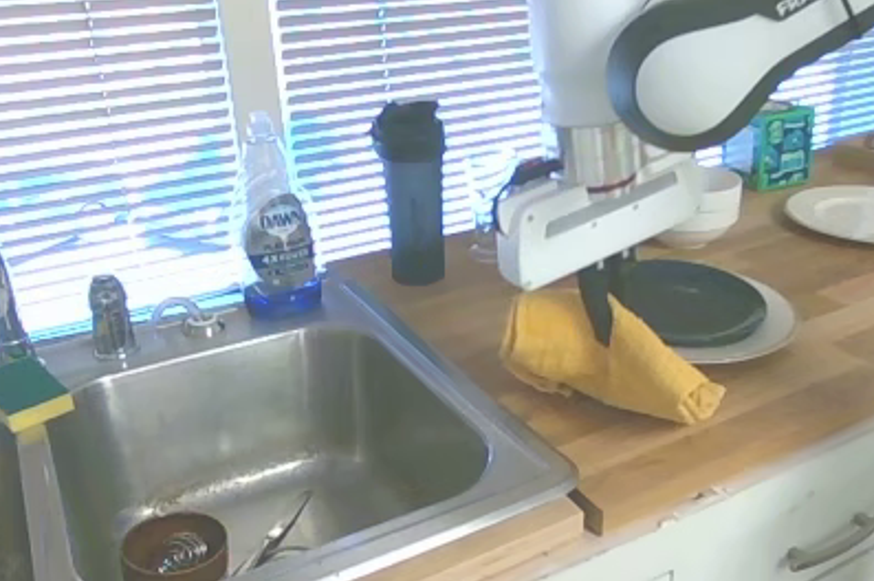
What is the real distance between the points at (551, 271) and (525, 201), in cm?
6.7
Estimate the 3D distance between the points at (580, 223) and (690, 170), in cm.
11.7
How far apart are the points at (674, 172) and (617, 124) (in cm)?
10.7
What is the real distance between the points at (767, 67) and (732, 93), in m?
0.025
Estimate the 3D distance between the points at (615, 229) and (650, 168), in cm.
5.9
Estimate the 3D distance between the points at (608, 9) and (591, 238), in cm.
18.9
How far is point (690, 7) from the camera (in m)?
0.542
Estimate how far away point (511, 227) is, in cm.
70.0
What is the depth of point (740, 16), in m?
0.530
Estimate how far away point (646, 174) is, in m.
0.734
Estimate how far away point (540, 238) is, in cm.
70.7
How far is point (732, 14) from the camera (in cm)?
53.1
